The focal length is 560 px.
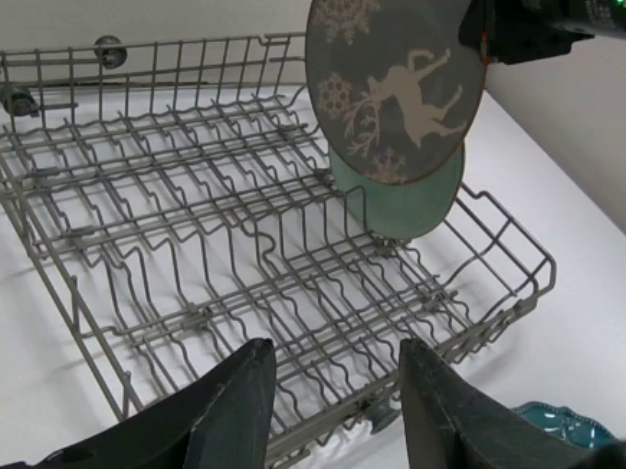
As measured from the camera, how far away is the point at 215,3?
27.82 inches

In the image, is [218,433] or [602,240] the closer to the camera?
[218,433]

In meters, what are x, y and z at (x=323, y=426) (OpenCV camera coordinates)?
(0.007, 0.137, 0.392)

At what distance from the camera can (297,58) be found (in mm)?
764

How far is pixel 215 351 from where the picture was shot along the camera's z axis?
0.487 m

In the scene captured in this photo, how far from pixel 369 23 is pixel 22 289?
367mm

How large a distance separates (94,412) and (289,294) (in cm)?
20.6

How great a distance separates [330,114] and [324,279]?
0.536 feet

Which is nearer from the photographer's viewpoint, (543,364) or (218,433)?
(218,433)

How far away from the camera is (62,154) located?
59.6cm

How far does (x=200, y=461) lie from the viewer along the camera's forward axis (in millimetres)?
78

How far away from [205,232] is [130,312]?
4.71 inches

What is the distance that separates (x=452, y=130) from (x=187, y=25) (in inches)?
15.51

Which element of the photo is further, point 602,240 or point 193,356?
point 602,240

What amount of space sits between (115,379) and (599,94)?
2.617ft

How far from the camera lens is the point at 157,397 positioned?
1.446 ft

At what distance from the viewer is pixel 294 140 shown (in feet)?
2.373

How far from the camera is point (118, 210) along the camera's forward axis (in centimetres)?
56.7

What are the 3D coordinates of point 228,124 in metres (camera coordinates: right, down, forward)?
(-0.102, -0.132, 0.708)

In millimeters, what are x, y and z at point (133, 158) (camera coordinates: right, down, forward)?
(-190, -79, 623)

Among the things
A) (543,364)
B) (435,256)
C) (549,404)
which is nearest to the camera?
(549,404)

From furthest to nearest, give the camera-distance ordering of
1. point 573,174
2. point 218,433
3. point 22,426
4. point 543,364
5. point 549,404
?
point 573,174 > point 543,364 > point 549,404 > point 22,426 > point 218,433

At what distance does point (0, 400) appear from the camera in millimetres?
415
